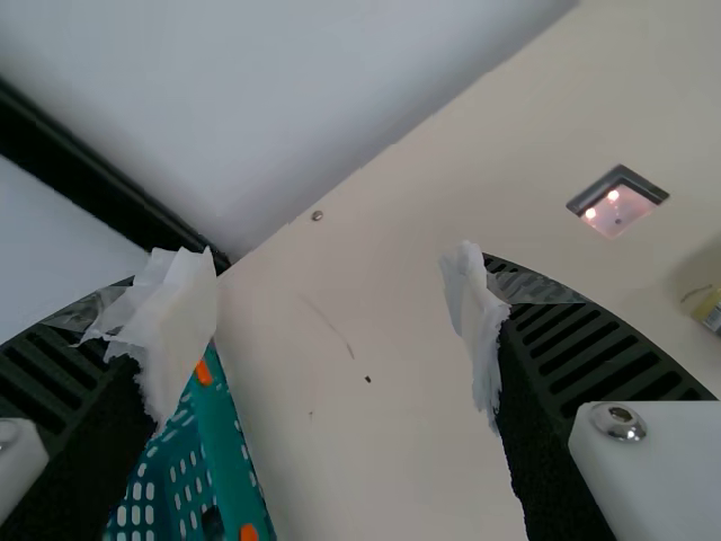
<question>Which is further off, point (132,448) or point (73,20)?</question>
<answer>point (73,20)</answer>
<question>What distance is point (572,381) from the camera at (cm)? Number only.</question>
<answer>8.0</answer>
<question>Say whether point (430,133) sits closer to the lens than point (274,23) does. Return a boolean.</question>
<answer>False</answer>
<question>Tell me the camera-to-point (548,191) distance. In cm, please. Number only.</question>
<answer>41.9</answer>
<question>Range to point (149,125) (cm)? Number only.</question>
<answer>43.8</answer>
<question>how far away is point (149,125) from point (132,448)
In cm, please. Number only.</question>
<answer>42.1</answer>
